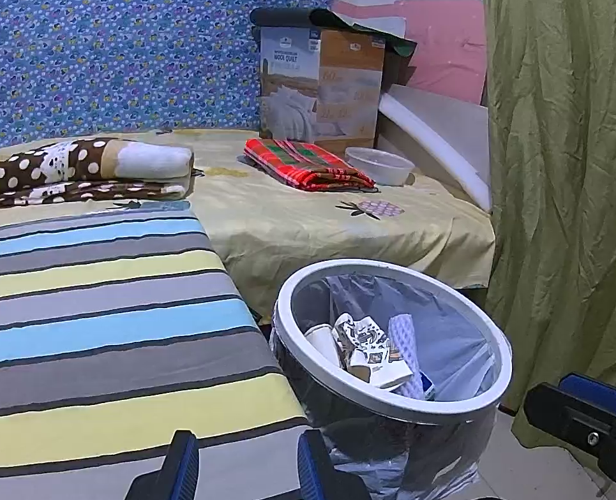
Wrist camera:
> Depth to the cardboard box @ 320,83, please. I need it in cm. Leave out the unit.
123.7
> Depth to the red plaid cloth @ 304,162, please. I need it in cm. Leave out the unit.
105.0
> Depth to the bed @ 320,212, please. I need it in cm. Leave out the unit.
85.3
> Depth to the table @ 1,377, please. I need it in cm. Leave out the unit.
21.1
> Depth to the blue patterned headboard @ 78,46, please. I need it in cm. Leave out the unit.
112.6
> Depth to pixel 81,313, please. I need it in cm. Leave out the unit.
29.8
